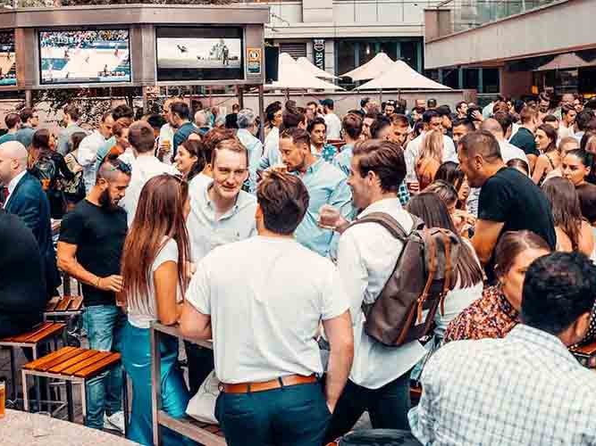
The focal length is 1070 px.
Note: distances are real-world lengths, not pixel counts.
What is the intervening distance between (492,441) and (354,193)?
2188mm

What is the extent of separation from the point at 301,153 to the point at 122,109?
17.0ft

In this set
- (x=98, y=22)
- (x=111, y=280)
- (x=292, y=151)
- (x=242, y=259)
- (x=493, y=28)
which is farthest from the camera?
(x=493, y=28)

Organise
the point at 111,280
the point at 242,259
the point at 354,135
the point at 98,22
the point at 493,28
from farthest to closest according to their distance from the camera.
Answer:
the point at 493,28, the point at 98,22, the point at 354,135, the point at 111,280, the point at 242,259

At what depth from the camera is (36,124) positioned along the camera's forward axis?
48.3 ft

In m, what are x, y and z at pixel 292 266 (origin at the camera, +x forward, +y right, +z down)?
(4.51, -0.02, 0.18)

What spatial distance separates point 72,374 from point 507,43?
20317 millimetres

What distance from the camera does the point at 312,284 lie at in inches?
177

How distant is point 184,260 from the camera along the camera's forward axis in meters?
6.17

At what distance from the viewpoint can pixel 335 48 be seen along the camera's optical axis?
41.6m

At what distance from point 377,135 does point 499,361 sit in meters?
8.13

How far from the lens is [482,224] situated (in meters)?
6.71

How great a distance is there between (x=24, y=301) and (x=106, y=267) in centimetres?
61

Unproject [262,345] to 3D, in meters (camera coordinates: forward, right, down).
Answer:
(4.52, -0.15, 0.52)

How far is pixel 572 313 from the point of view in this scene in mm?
3365

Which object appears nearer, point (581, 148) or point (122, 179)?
point (122, 179)

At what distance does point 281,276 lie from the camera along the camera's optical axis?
4.50 meters

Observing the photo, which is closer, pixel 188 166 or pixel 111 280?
pixel 111 280

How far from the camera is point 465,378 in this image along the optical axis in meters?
3.37

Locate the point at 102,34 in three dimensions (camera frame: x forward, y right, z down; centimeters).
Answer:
(1407, -259, -250)

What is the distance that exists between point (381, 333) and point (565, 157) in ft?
13.2

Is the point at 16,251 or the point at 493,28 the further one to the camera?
the point at 493,28

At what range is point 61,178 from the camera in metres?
11.8
